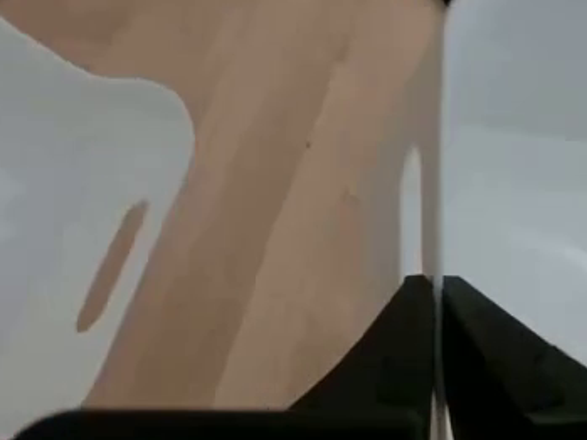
Q: Can you see whether point (288, 155) or point (475, 264) is farther from the camera?
A: point (288, 155)
Q: From the viewpoint of this shot, is point (318, 210) under 0.7 m away? Answer yes or no.
A: yes
Q: Given point (227, 235) and point (505, 83), return the one closer to the camera.
A: point (505, 83)
Q: Depth check: is point (248, 380) in front of point (342, 167) from the camera's point of view? Answer yes or no.
A: yes
